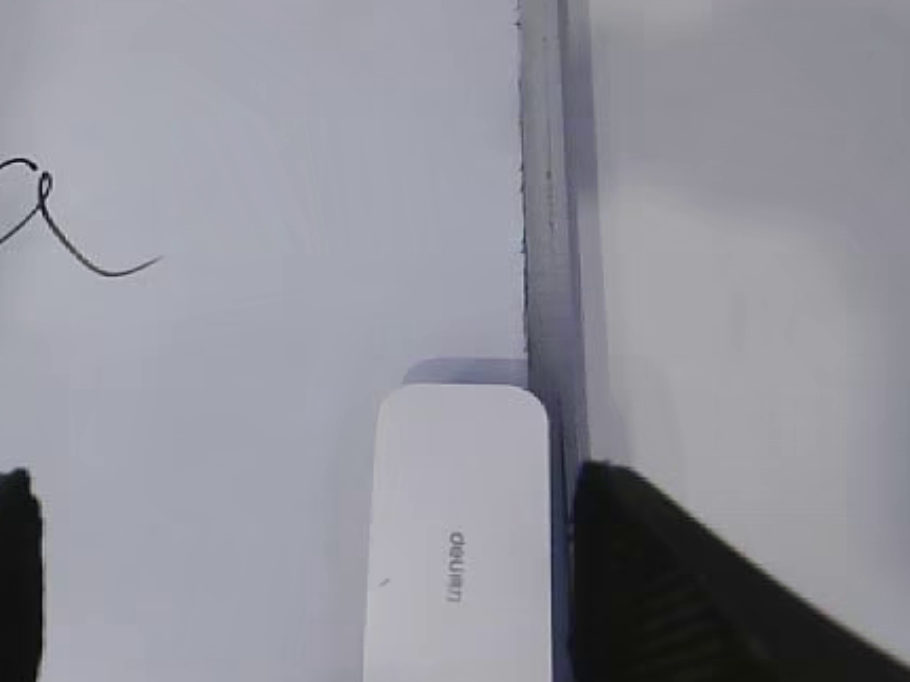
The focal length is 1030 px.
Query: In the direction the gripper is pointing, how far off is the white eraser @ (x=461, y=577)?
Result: around 18 cm
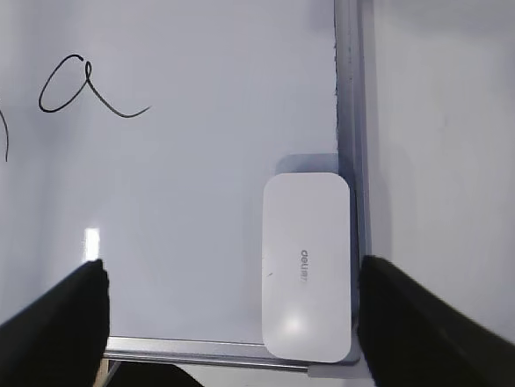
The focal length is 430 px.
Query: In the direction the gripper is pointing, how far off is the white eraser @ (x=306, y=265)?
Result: around 15 cm
